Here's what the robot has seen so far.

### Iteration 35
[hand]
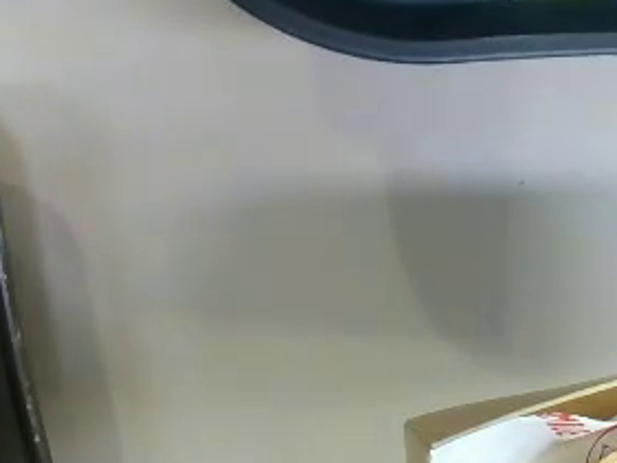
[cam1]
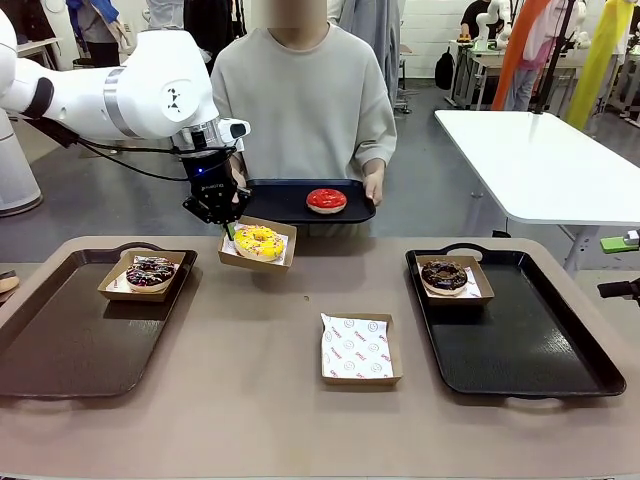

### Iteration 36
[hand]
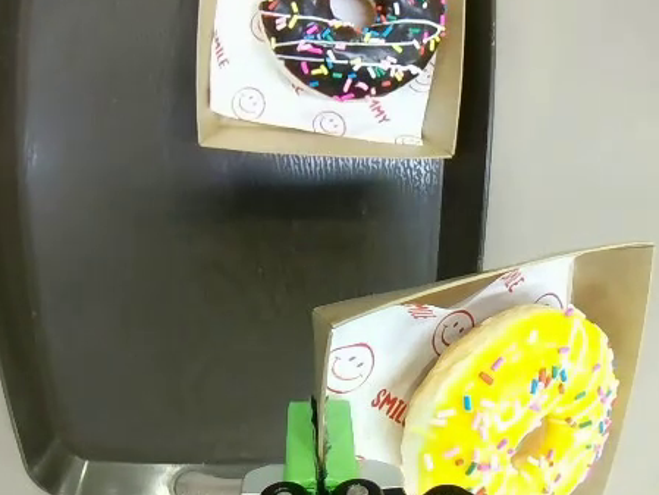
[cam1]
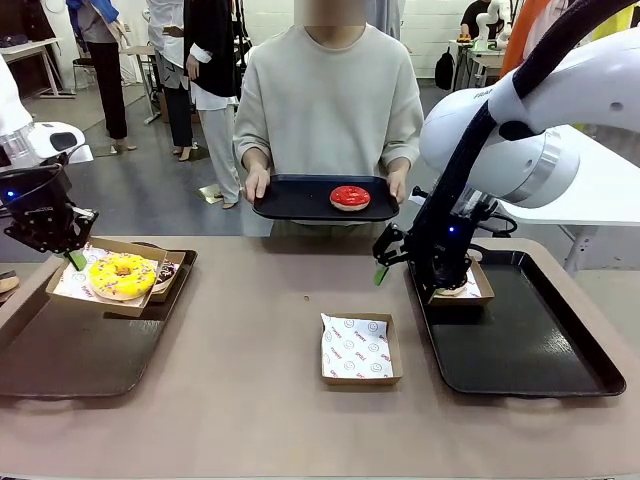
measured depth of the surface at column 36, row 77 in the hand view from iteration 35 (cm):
26.2
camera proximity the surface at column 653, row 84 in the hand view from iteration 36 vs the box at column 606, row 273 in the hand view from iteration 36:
box at column 606, row 273 in the hand view from iteration 36
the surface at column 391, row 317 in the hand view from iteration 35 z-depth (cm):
28.2
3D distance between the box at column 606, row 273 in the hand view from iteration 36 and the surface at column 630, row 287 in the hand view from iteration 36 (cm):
1.1
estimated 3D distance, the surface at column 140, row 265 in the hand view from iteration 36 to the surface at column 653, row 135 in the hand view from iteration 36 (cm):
36.2
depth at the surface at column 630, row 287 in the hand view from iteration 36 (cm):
18.0
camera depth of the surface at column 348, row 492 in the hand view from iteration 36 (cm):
9.8
